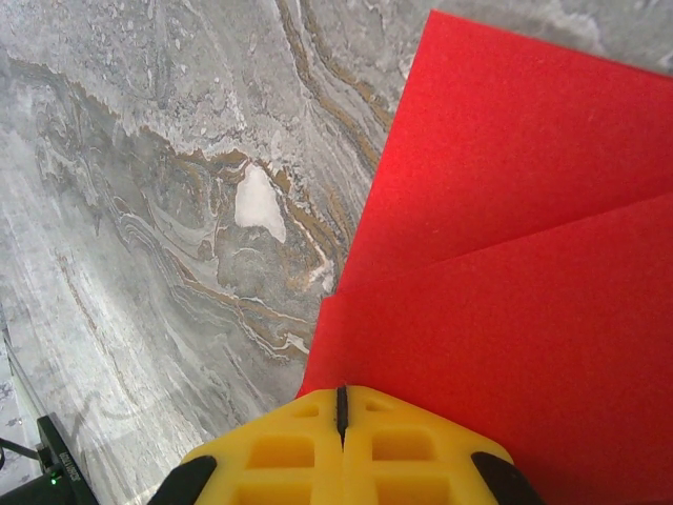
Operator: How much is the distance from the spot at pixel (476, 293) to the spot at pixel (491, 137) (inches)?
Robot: Looks like 1.0 in.
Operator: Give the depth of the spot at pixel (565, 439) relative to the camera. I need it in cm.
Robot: Roughly 6.1 cm.
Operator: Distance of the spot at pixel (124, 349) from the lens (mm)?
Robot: I'd say 207 mm.
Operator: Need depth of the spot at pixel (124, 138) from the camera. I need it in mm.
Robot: 154 mm or so.
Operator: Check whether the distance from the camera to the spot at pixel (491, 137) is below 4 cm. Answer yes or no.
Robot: no
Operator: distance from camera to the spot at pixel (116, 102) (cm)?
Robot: Estimated at 15.3 cm.
